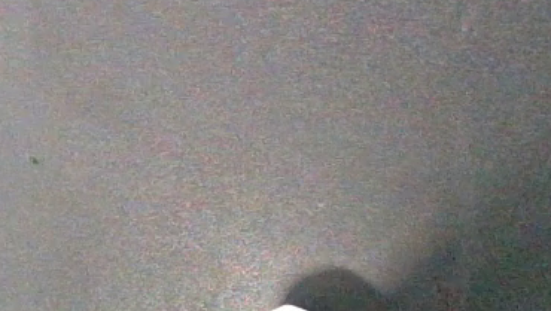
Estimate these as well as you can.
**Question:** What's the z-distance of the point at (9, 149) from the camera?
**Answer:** 6.2 in

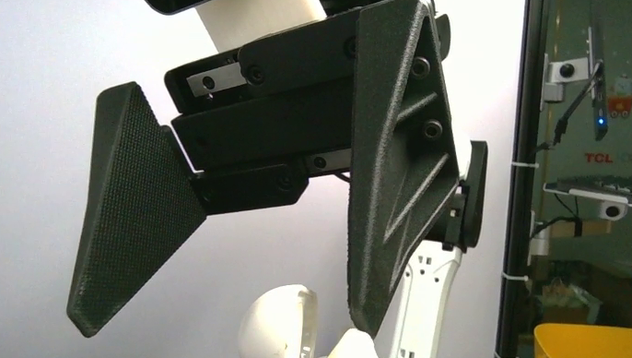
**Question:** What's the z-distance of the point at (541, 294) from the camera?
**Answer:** 104.5 in

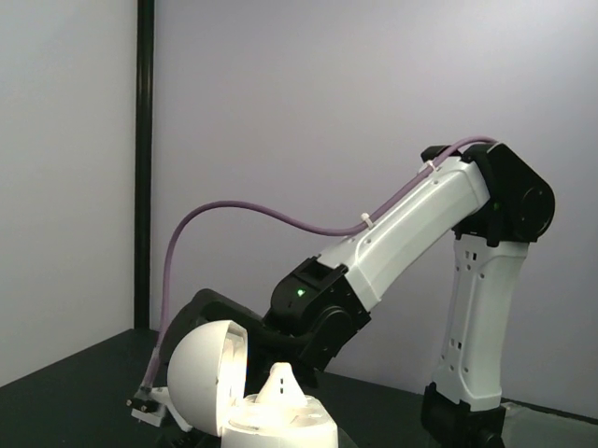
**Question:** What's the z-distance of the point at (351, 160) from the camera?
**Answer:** 33.5 in

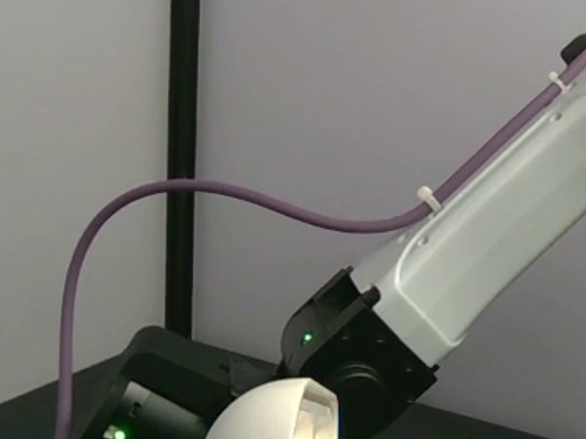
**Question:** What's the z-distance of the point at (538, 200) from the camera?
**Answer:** 13.8 in

